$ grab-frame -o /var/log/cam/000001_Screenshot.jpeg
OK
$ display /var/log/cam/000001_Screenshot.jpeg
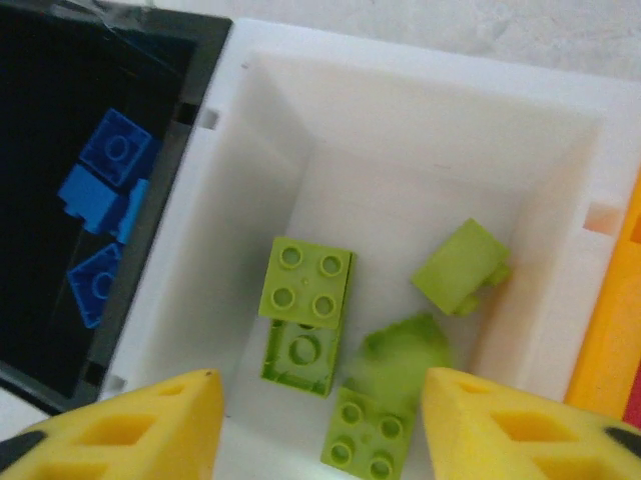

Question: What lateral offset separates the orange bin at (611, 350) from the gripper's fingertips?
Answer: That's 6.6 centimetres right.

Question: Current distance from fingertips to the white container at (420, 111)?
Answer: 8.9 centimetres, roughly.

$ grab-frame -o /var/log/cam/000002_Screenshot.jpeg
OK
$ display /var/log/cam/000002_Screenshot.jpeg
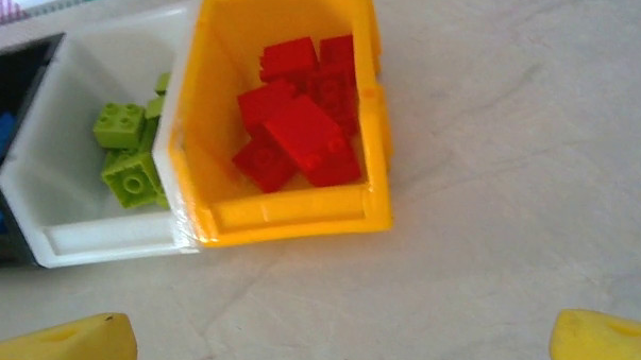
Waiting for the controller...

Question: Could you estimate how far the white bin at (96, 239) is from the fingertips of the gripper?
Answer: Estimated at 23.7 centimetres.

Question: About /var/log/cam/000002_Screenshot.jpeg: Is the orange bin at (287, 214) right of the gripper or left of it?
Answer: For the orange bin at (287, 214), it's left.

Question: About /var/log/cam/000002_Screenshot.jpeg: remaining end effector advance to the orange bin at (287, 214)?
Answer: It's 14.4 centimetres.

